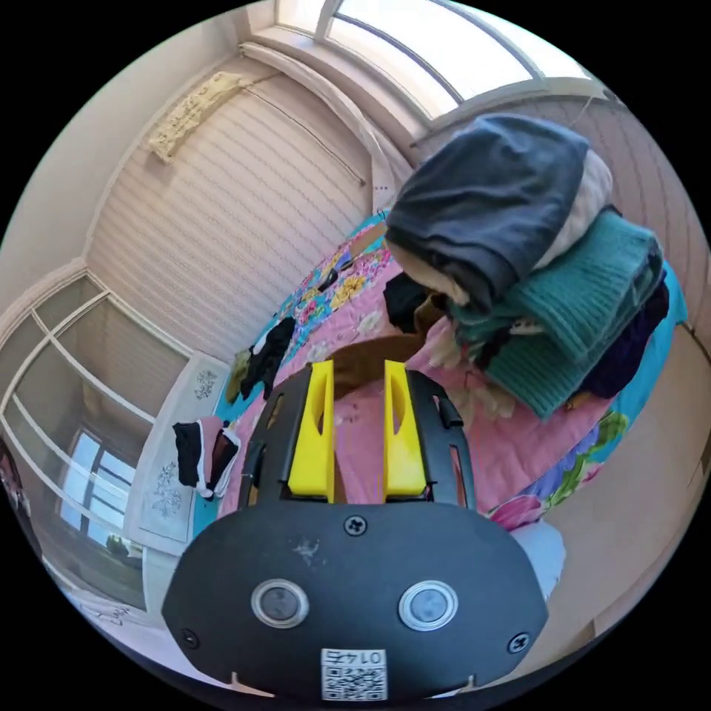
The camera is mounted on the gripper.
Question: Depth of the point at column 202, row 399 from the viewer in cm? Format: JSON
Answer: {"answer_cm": 155.8}

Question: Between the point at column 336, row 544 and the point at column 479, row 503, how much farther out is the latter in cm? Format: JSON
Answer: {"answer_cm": 18.0}

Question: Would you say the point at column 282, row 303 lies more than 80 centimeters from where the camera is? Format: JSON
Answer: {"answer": true}

